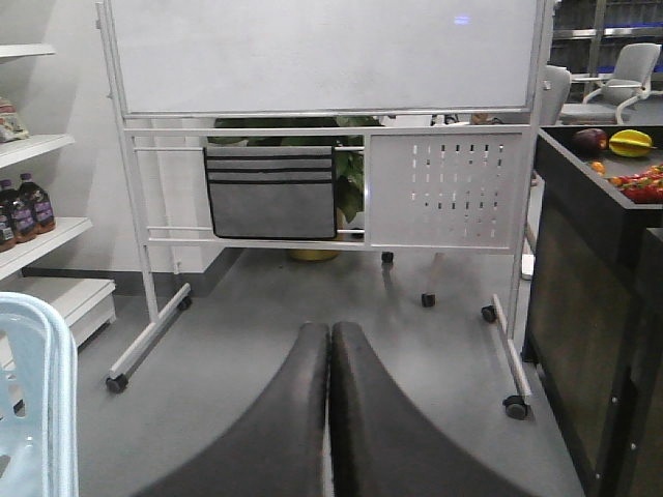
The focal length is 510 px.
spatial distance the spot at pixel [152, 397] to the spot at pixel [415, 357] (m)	0.8
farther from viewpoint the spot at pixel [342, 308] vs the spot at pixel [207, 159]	spot at pixel [342, 308]
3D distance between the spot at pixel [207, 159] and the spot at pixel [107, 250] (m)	0.9
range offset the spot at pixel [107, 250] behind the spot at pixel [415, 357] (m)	0.5
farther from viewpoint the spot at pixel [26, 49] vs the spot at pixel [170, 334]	spot at pixel [170, 334]
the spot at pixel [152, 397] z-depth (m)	1.6
